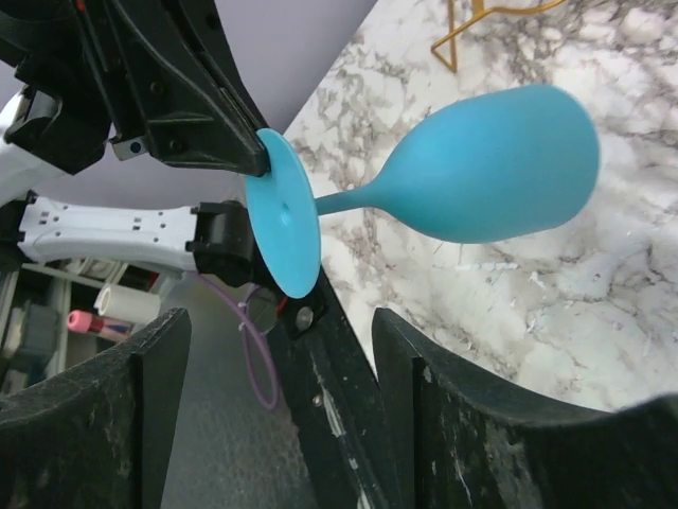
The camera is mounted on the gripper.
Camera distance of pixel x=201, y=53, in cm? Depth: 21.1 centimeters.
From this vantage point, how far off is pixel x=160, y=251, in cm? That's 50.7 centimeters.
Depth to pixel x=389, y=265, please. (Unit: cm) Roughly 49.8 centimeters from the viewpoint.
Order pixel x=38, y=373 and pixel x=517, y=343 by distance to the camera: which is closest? Pixel x=517, y=343 is nearer.
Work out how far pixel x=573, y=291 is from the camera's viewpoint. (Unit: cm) Estimated at 35.6 centimeters.
